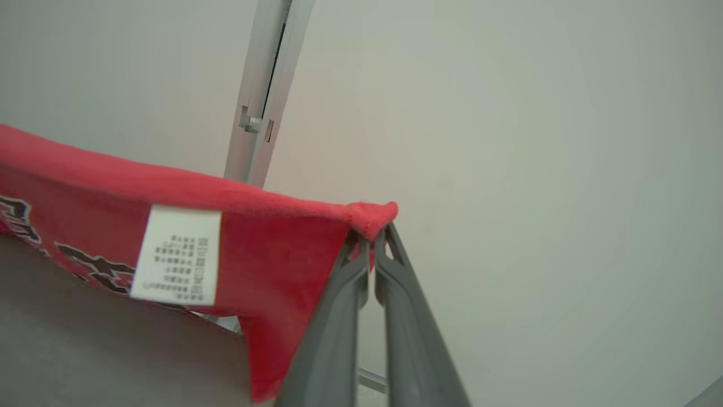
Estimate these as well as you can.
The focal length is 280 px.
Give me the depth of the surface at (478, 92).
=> 15.6 inches.
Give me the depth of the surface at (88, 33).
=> 16.9 inches.
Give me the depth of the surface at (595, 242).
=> 17.7 inches.
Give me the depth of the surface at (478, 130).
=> 16.2 inches.
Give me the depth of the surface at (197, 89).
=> 17.5 inches.
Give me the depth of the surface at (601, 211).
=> 17.0 inches.
